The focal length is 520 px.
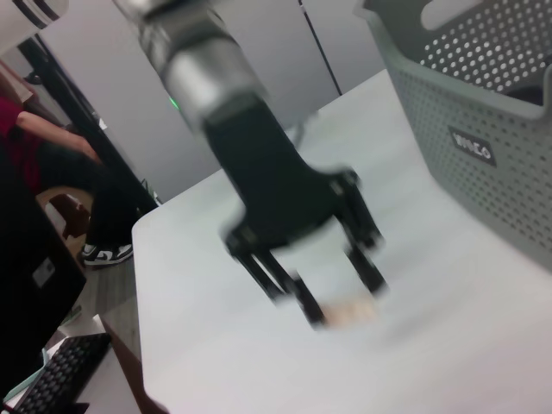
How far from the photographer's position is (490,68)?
550mm

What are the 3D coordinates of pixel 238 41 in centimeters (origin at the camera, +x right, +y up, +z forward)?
(-7.2, 28.6, 88.8)

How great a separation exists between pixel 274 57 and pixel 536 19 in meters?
0.470

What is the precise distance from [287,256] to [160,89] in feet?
1.465

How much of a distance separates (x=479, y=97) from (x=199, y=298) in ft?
1.243

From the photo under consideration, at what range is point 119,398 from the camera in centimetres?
86.2

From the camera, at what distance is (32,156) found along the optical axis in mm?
2246

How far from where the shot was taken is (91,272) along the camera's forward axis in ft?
8.414

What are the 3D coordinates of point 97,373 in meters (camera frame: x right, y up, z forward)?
(-0.328, -0.292, 0.945)

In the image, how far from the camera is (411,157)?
1.990 ft

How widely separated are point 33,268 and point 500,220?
775 millimetres

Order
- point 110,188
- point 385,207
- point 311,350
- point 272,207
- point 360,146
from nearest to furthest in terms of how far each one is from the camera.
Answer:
point 272,207
point 311,350
point 385,207
point 360,146
point 110,188

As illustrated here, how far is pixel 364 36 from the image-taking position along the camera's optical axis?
3.049 feet

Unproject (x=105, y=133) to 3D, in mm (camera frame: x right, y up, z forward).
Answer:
(-426, 189, 1279)

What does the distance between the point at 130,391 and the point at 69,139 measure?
1684 millimetres

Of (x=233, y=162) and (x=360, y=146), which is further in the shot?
(x=360, y=146)

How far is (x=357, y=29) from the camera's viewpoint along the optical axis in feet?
3.025

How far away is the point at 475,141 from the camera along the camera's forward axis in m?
0.371

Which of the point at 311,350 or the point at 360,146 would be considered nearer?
the point at 311,350

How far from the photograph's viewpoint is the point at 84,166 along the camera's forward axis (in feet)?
7.802

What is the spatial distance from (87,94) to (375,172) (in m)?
0.506

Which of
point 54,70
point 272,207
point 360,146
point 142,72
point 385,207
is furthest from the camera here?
point 54,70
